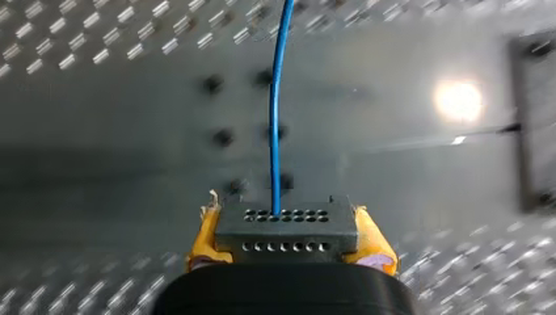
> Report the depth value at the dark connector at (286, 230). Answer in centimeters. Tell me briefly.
The dark connector at (286, 230) is at a depth of 11.0 centimeters.
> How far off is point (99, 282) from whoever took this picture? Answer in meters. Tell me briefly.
In camera coordinates, point (99, 282) has a depth of 0.248 meters.
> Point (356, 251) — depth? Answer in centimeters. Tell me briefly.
The z-distance from the camera to point (356, 251) is 11.1 centimeters.
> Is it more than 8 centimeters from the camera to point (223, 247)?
yes
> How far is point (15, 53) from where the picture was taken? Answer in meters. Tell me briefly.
Point (15, 53) is at a depth of 0.223 meters.
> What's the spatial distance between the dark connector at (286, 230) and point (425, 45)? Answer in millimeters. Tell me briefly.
Point (425, 45) lies at a distance from the dark connector at (286, 230) of about 147 millimeters.
